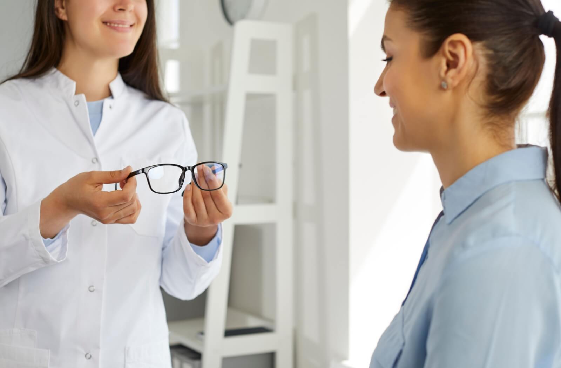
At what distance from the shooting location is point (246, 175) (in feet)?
9.48

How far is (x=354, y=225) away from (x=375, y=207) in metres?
0.11

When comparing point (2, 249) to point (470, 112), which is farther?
point (2, 249)

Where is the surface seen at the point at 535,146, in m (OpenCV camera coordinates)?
(0.35, -0.05, 0.78)

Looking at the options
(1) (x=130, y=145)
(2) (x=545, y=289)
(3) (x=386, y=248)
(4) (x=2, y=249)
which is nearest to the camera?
(2) (x=545, y=289)

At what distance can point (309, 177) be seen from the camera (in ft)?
7.97

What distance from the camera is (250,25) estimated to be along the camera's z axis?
2.24m

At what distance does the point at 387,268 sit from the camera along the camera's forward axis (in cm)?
217

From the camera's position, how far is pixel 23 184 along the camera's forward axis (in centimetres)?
114

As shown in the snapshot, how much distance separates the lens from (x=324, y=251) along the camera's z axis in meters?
2.20

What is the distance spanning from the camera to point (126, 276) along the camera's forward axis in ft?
4.01

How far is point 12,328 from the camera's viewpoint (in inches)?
44.8

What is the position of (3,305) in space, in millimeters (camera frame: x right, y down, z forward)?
(-561, 246, 1151)

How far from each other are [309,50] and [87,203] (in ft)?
4.74

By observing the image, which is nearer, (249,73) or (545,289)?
(545,289)

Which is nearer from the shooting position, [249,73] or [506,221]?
[506,221]

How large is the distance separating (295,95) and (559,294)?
6.15 feet

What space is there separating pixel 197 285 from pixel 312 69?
120 centimetres

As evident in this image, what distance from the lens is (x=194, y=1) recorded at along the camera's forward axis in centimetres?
337

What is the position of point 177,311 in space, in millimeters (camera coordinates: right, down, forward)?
(-517, 644, 2859)

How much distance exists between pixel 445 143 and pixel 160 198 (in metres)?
0.70

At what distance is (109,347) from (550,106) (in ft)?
3.09

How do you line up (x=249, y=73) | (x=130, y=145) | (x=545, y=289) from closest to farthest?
1. (x=545, y=289)
2. (x=130, y=145)
3. (x=249, y=73)
